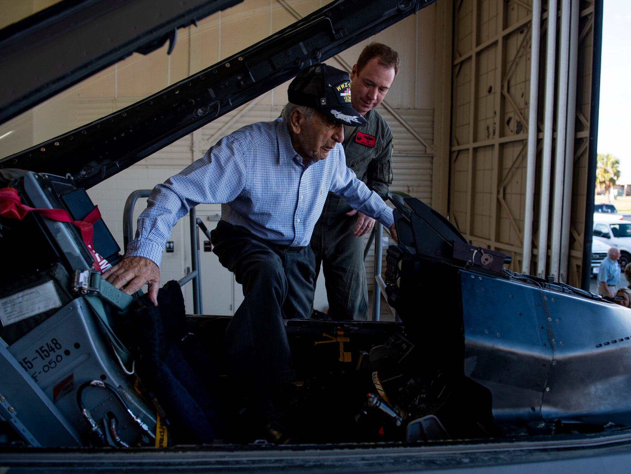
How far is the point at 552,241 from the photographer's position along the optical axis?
5.72 metres

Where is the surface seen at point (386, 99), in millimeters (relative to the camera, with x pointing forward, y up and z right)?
(7690, 2384, 1247)

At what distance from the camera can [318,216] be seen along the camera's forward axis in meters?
2.14

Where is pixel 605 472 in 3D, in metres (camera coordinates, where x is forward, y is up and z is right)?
(1.17, -0.63, 0.78)

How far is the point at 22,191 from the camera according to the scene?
122 cm

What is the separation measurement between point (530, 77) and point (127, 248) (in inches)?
231

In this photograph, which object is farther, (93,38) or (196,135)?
(196,135)

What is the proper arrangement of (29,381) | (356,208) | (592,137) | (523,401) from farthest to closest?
(592,137) → (356,208) → (523,401) → (29,381)

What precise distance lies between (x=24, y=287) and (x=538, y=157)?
6.14 m

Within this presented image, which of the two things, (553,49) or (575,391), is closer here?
(575,391)

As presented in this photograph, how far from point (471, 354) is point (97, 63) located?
1242 millimetres

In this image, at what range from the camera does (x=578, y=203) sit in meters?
5.52

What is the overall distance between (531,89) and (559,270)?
2406 mm

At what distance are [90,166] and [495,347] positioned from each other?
6.06 feet

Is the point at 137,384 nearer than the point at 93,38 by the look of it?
No

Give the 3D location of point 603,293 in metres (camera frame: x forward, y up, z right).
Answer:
(6.01, -0.78, 3.99)

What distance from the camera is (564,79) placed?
545 cm

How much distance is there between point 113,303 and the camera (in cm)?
126

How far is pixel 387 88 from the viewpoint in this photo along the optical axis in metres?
2.52

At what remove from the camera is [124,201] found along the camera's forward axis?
22.8 feet

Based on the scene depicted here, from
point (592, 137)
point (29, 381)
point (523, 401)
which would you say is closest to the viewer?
point (29, 381)

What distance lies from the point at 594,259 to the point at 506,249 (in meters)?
3.79

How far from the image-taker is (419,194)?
8.08 metres
